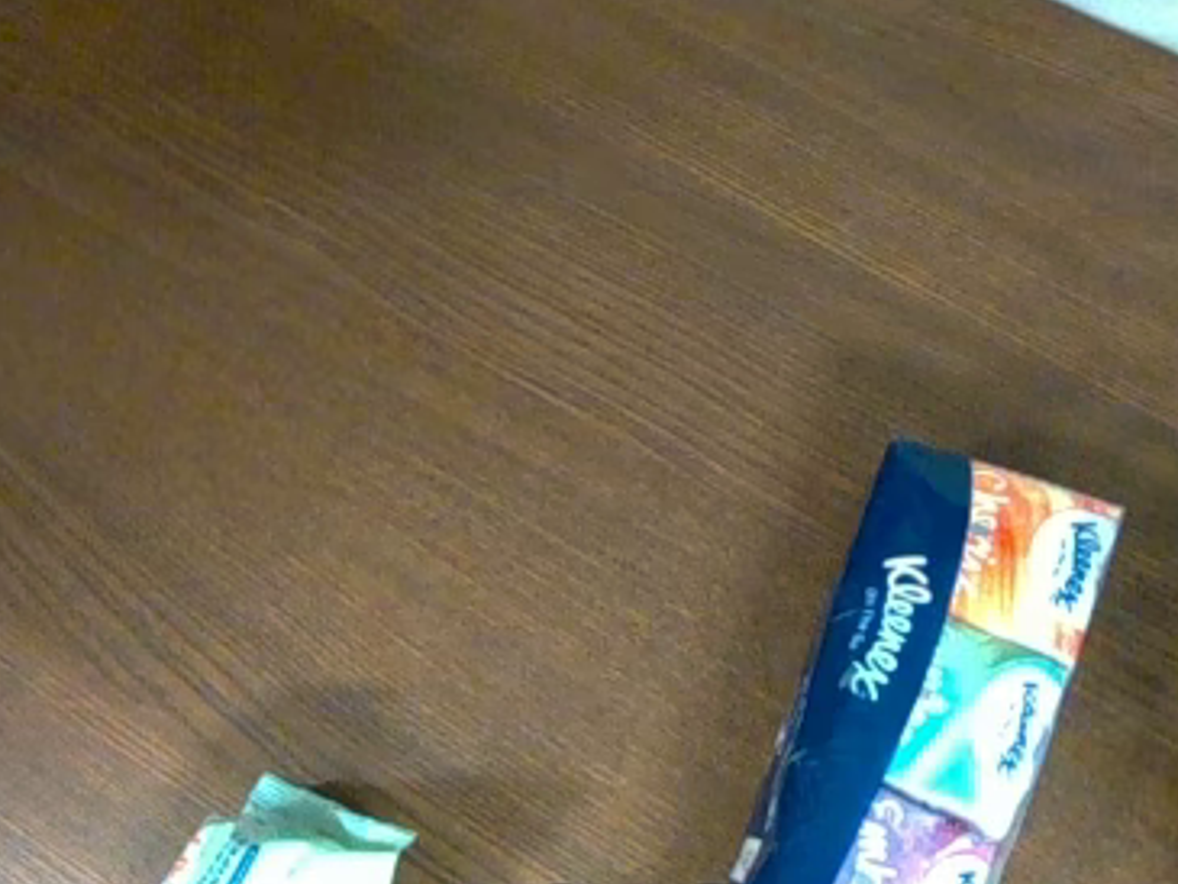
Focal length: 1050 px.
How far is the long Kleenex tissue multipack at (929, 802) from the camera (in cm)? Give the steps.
Real span: about 6.9 cm
Opposite edges: (776, 755), (1016, 829)
Apparent span = sqrt((1016 - 776)^2 + (829 - 755)^2) = 251 px
Distance = focal length * real span / apparent span = 1050 * 6.9 / 251 = 28.9 cm
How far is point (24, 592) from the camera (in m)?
0.379
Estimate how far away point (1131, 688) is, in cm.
35.1
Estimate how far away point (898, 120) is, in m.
0.413
